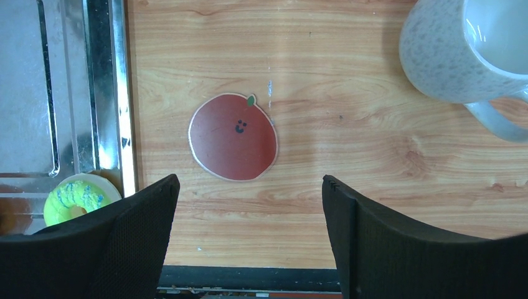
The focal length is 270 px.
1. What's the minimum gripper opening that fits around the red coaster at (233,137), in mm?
It measures about 82 mm.
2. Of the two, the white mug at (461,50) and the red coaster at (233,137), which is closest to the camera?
The white mug is in front.
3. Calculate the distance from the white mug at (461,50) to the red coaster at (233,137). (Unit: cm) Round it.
Around 18 cm, point to point.
